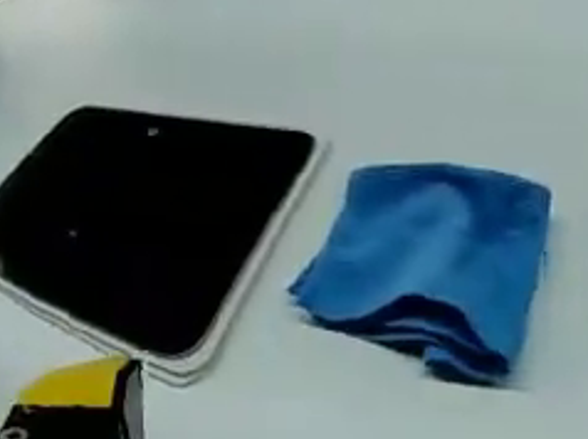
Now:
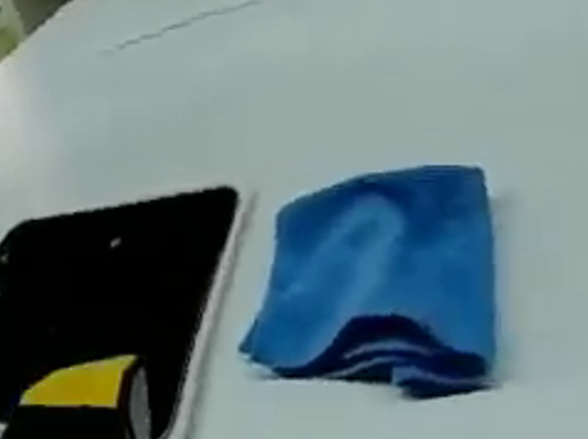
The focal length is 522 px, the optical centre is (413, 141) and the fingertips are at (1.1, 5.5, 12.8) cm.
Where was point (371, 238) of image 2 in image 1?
[436, 224]
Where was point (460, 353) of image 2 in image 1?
[490, 351]
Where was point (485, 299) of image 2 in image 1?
[522, 308]
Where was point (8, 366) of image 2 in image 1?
[47, 239]
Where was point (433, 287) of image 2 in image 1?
[482, 286]
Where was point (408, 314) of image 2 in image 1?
[457, 305]
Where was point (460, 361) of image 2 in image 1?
[488, 357]
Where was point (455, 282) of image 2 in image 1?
[502, 286]
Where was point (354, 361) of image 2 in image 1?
[393, 330]
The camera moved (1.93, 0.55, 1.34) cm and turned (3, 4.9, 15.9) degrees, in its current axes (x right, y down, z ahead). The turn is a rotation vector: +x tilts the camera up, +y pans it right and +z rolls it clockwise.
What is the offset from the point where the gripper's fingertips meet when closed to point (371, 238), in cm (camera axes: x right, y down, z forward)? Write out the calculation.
In image 1: (436, 224)
Lens distortion: small
Corrected for the turn = (436, 224) rotated by (-3, -4.9, -15.9) degrees = (418, 248)
Shift in x = 418 - 371 = 47 px
Pixels from centre = 418 - 413 = 5 px
Depth = (focal length * move right - pixels from centre * move ahead) / shift = (522 * 1.93 - 5 * 1.34) / 47 = (1007.46 - 6.7) / 47 = 1000.76 / 47 = 21.3 cm
Right of the camera = (x - centre x) * depth / focal length = (371 - 413) * 21.3 / 522 = -1.7 cm
Down from the camera = (y - centre y) * depth / focal length = (238 - 141) * 21.3 / 522 = 4.0 cm
From the fingertips = (right, down, depth) - fingertips = (-1.7, 4.0, 21.3) - (1.1, 5.5, 12.8) = (-2.8, -1.5, 8.5) cm
If I closed now, would that point be between the fingertips? no
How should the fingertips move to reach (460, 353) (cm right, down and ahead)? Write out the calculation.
In image 1: (490, 351)
Lens distortion: too large to triangulate
Depth ≈ 16.1 cm
Right of the camera ≈ 1.6 cm
Down from the camera ≈ 7.0 cm
From the fingertips = (right, down, depth) - fingertips = (1.6, 7.0, 16.1) - (1.1, 5.5, 12.8) = (0.5, 1.5, 3.3) cm
If I closed now, would that point be between the fingertips? no
